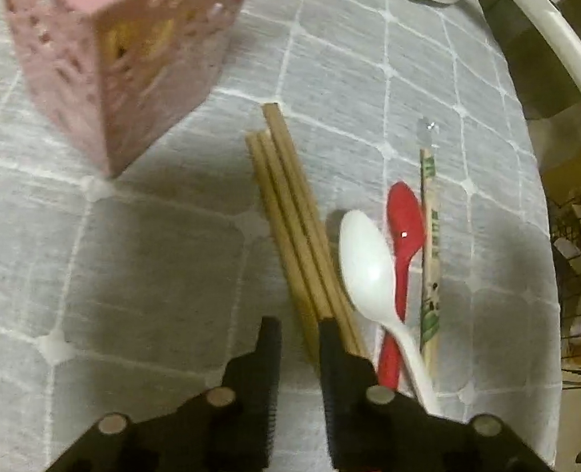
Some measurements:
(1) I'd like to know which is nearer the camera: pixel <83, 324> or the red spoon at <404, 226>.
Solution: Pixel <83, 324>, it seems.
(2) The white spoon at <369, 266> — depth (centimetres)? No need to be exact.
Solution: Looks like 16 centimetres.
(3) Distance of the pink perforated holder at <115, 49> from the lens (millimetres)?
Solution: Maybe 73 millimetres.
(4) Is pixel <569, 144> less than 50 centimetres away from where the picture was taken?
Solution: No.
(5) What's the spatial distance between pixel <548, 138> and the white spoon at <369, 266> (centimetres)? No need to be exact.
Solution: Roughly 132 centimetres.
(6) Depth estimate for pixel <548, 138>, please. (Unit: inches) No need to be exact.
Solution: Somewhere near 40 inches.
